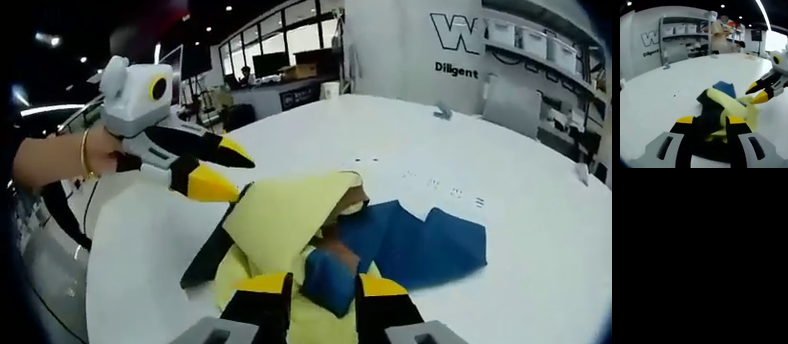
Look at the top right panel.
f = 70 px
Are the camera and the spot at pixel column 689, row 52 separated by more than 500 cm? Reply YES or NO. NO
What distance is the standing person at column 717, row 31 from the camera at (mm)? Approximately 1173 mm.
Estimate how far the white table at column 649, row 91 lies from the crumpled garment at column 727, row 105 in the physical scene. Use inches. About 16.4 in apart.
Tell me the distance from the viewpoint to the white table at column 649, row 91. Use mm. Close to 345 mm.
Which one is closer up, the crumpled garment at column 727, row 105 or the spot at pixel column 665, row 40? The crumpled garment at column 727, row 105 is closer.
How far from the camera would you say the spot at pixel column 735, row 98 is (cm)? That's 25.2 cm.
